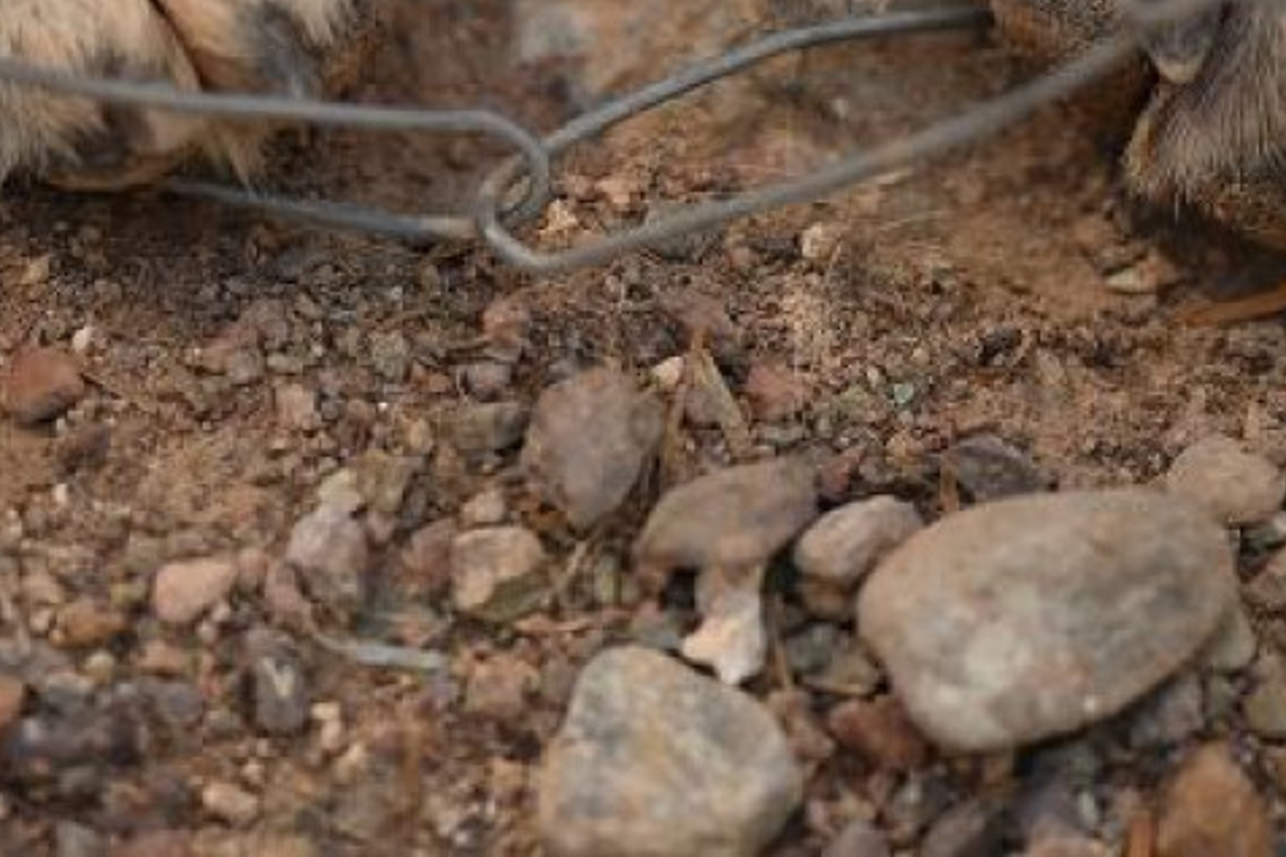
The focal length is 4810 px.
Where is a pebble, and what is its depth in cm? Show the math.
Location: (1044, 612)
Edges: (882, 658), (1230, 558)
Apparent span = sqrt((1230 - 882)^2 + (658 - 558)^2) = 362 px
True span ≈ 3.0 cm
Distance from the camera = focal length * true span / apparent span = 4810 * 3.0 / 362 = 39.9 cm
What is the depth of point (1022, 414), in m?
0.422
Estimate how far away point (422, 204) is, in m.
0.437
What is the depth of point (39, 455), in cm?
41.7
